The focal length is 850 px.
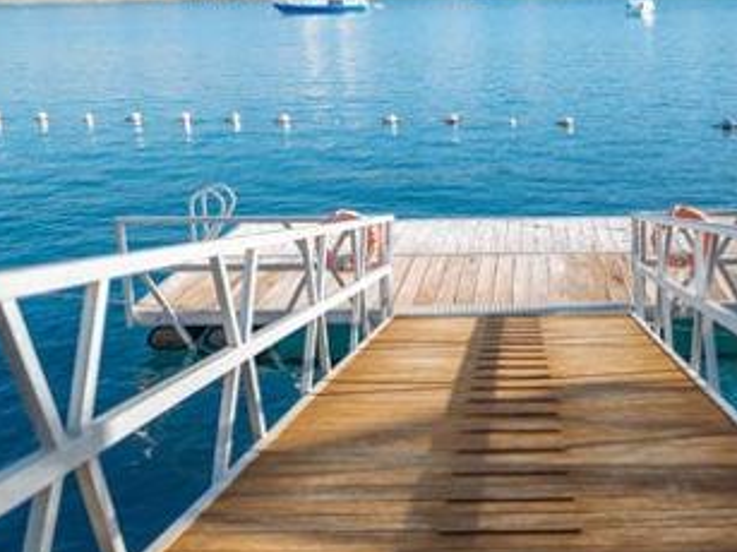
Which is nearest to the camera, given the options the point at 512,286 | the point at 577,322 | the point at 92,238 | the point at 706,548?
the point at 706,548

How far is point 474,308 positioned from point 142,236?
12869 millimetres

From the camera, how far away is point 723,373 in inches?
430

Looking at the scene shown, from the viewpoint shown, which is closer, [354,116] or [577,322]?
[577,322]

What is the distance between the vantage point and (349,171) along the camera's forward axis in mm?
27833

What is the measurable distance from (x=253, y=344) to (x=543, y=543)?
2.29 m

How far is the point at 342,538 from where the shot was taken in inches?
154

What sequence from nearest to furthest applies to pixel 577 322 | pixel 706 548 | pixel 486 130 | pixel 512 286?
pixel 706 548, pixel 577 322, pixel 512 286, pixel 486 130

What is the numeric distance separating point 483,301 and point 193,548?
8202mm

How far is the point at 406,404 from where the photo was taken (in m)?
6.19

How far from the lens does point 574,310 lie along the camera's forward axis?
396 inches

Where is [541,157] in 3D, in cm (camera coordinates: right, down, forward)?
(584, -403, 2842)

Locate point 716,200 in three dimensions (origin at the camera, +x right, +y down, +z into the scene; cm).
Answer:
(919, -204, 2144)

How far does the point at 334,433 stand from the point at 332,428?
0.11 meters

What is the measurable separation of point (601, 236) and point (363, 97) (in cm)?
3122

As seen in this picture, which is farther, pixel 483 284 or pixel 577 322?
pixel 483 284

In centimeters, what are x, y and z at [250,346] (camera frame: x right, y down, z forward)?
(-66, 42, 520)

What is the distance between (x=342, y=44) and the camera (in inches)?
2969

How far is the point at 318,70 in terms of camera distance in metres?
56.5

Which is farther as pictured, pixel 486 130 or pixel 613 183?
pixel 486 130

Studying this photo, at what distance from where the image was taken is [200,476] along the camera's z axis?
373 inches

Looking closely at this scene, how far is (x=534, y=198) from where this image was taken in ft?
76.1

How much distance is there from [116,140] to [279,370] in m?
23.9
